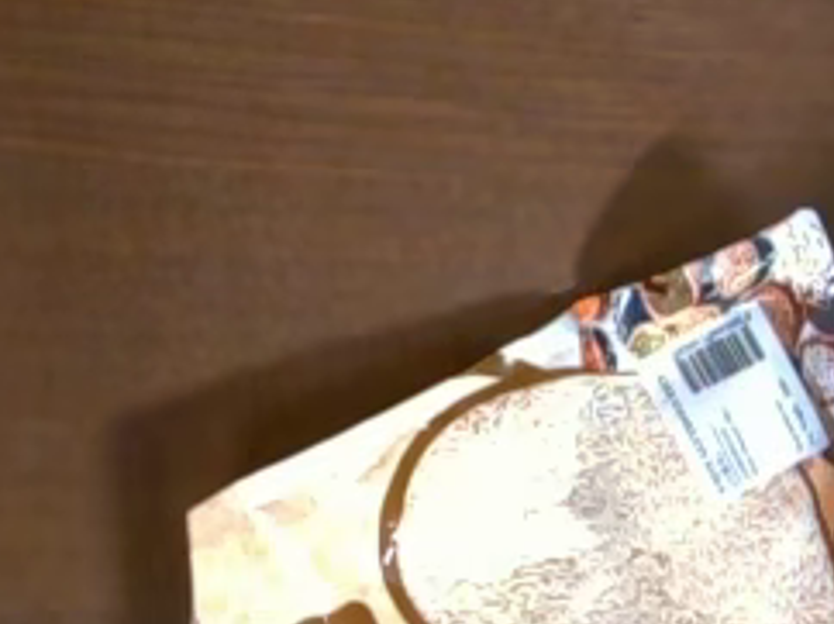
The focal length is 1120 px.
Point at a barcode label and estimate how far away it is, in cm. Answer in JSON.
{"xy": [728, 349], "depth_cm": 33.2}
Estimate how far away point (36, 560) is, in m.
0.32
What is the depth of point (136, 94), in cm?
31.8
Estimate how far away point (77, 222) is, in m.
0.32
